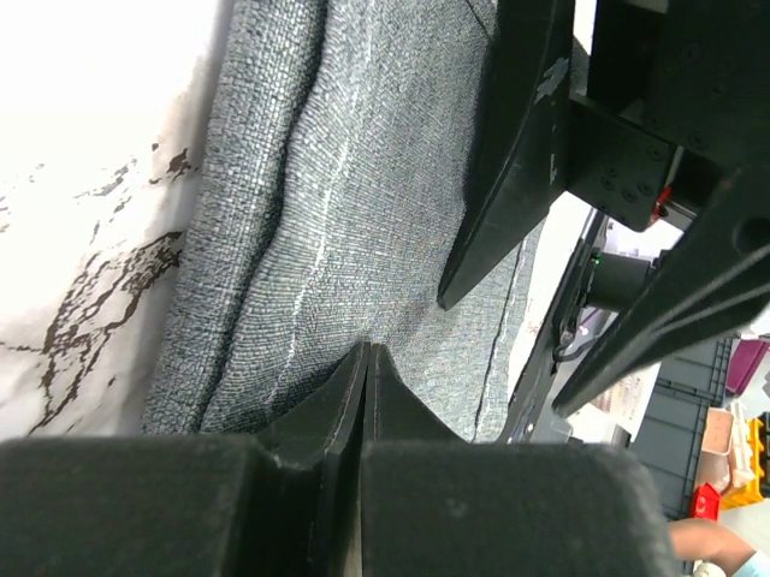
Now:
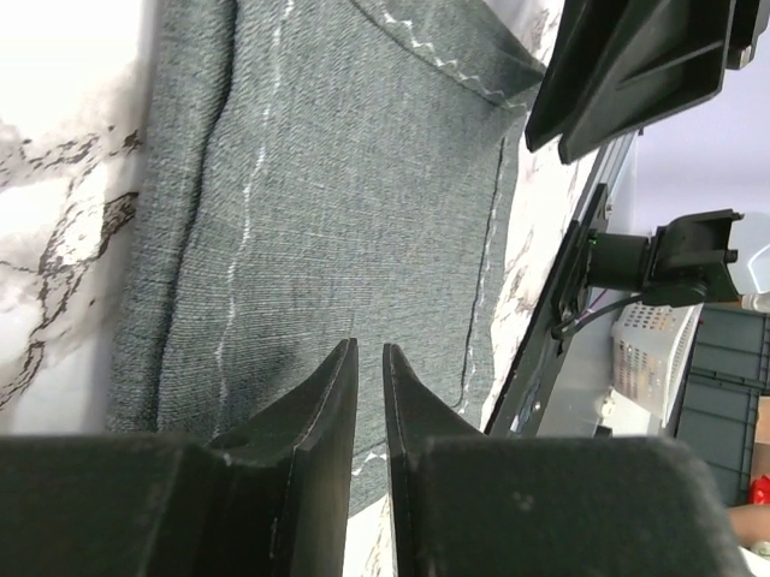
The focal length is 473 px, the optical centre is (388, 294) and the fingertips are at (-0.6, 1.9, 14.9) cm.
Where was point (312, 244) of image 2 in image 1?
[376, 265]
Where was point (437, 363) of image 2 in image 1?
[458, 402]
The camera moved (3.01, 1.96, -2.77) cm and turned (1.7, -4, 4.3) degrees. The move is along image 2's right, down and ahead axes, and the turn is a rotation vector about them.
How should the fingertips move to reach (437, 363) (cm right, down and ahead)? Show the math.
In image 1: (458, 402)
Lens distortion: small
Without the rotation = (458, 402) rotated by (-1.7, 4, -4.3) degrees = (501, 411)
Disparity in x = 501 - 437 = 64 px
Pixels from centre = 501 - 388 = 113 px
Depth = (focal length * move right - pixels from centre * move ahead) / disparity = (473 * 3.01 - 113 * (-2.77)) / 64 = (1423.73 - (-313.01)) / 64 = 1736.74 / 64 = 27.1 cm
Right of the camera = (x - centre x) * depth / focal length = (437 - 388) * 27.1 / 473 = 2.8 cm
Down from the camera = (y - centre y) * depth / focal length = (363 - 294) * 27.1 / 473 = 4.0 cm
Offset = (right, down, depth) - fingertips = (2.8, 4.0, 27.1) - (-0.6, 1.9, 14.9) = (3.4, 2.1, 12.2) cm
Would closing now pinch that exact spot? no
